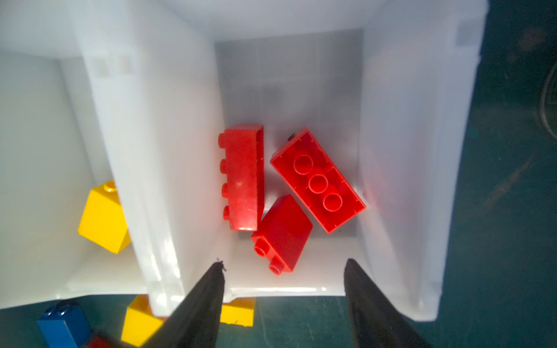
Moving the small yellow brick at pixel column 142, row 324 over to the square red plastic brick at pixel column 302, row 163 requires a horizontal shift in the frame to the right.
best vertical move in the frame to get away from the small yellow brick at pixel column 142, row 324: up
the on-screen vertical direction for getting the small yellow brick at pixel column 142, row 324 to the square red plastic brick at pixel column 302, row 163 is up
